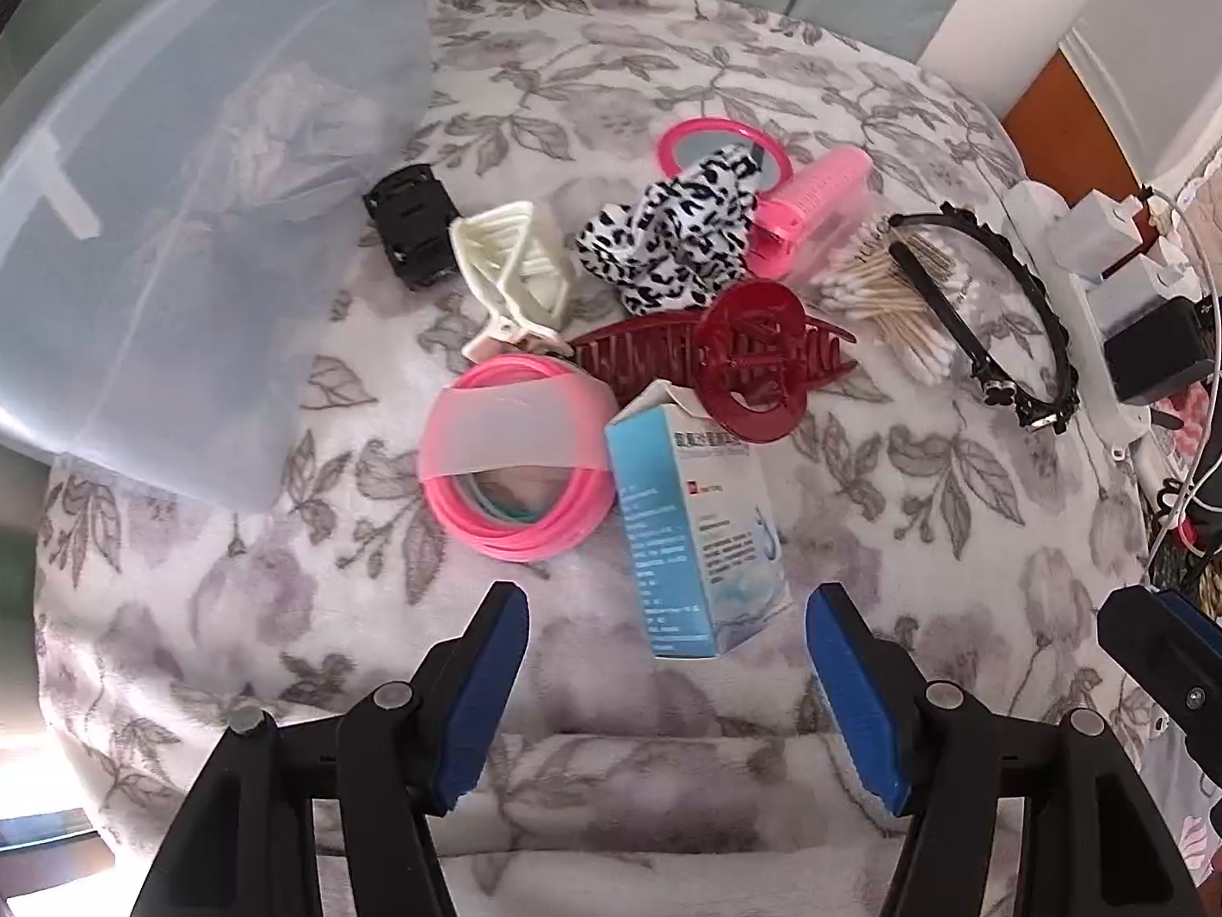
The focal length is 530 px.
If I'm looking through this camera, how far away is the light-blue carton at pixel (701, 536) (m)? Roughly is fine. About 0.14 metres
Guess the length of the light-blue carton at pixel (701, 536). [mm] About 71 millimetres
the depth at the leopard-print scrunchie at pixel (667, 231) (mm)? About 178 millimetres
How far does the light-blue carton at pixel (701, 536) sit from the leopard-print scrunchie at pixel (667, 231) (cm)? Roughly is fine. About 11 centimetres
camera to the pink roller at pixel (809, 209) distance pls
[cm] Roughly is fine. About 21 centimetres
